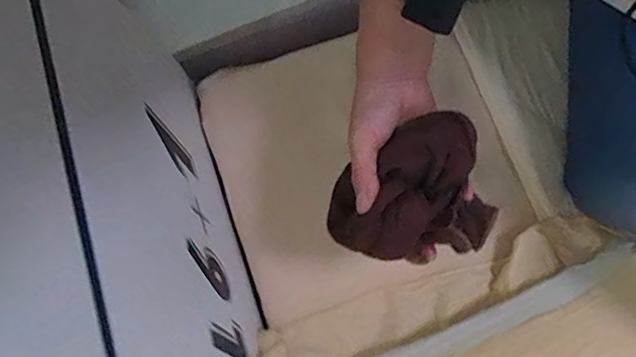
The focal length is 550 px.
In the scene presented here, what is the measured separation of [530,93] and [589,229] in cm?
17.6

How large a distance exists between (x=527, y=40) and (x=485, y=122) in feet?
0.36

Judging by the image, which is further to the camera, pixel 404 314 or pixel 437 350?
pixel 404 314

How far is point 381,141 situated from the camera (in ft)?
1.38

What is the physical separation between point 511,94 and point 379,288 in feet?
0.96

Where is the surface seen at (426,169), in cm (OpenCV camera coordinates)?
(8.0, -0.7, 40.4)

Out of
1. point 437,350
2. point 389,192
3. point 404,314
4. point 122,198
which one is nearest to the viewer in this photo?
point 389,192

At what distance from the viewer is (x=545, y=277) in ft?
1.90

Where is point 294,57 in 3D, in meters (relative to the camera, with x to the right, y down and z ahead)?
(-0.031, -0.159, 0.717)

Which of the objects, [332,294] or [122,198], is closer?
[332,294]

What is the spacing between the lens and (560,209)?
64.2cm

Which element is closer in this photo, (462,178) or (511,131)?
(462,178)

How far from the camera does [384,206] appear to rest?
40.1cm

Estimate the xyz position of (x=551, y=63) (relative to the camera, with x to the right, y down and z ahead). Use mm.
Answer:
(283, -139, 663)

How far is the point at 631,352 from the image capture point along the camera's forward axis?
1.662ft

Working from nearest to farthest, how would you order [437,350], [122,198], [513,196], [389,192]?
[389,192]
[437,350]
[513,196]
[122,198]

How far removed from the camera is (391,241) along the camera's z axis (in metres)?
0.41

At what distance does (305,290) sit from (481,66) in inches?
13.58

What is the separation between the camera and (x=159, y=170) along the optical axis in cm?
76.4

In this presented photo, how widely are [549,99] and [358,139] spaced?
1.158ft

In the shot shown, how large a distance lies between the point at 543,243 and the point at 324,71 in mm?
322

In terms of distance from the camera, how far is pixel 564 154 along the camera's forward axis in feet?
2.15

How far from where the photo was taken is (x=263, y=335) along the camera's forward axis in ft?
1.89
